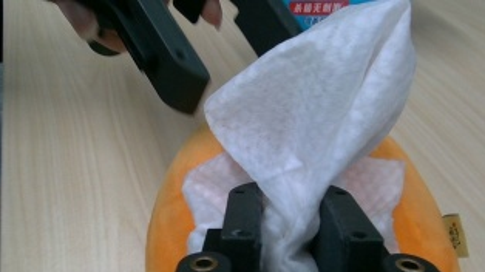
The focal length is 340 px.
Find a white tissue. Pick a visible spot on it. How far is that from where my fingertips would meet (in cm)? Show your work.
Where the fingertips would meet: pixel (279, 205), depth ≈ 11.2 cm
White tissue: pixel (301, 113), depth ≈ 9.6 cm
Ahead = object depth - fingertip depth = 9.6 - 11.2 = -1.6 cm
Right of the fingertips ≈ 0.5 cm
Down from the fingertips ≈ -2.7 cm
Distance = √(ahead² + right² + down²) = √((-1.6)² + 0.5² + (-2.7)²) = 3.2 cm
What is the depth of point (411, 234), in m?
0.10
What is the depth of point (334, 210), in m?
0.08
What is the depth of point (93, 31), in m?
0.14
